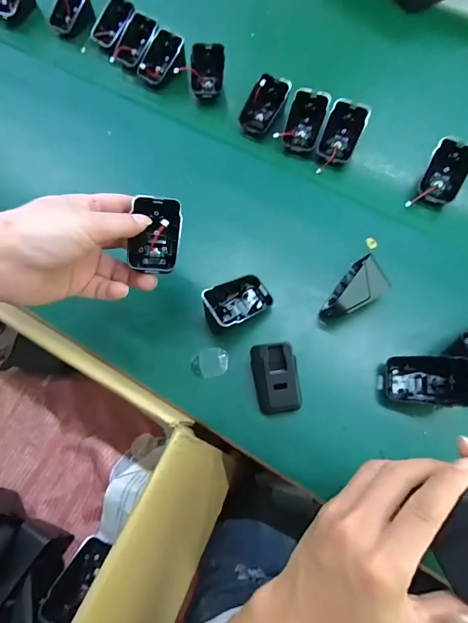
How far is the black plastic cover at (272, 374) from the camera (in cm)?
34.4
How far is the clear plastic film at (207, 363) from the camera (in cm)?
36.6
